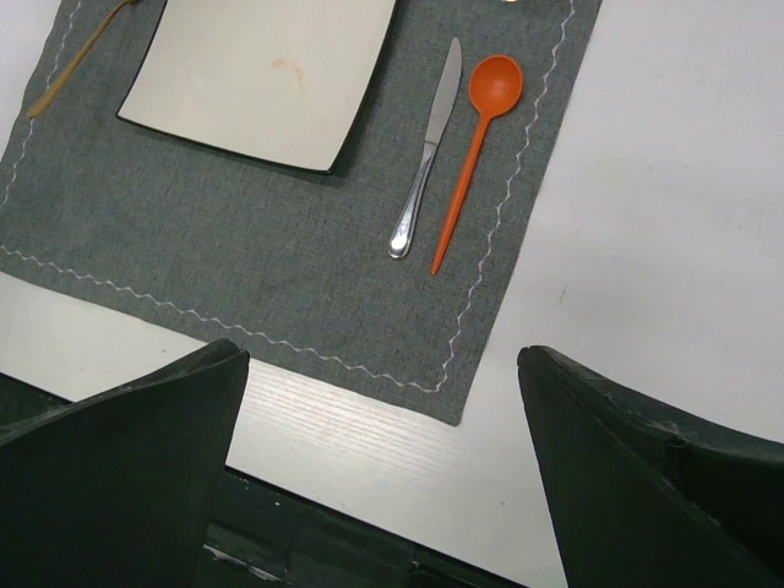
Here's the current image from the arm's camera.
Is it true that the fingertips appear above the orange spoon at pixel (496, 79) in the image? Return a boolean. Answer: False.
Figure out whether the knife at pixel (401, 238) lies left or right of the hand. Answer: I'm going with right.
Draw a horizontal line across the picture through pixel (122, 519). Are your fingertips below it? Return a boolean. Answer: False.
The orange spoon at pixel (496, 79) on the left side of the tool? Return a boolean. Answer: False
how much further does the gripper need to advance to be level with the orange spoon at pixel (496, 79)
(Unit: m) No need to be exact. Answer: 0.28 m more.
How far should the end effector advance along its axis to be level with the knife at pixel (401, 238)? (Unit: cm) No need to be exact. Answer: It's 20 cm.
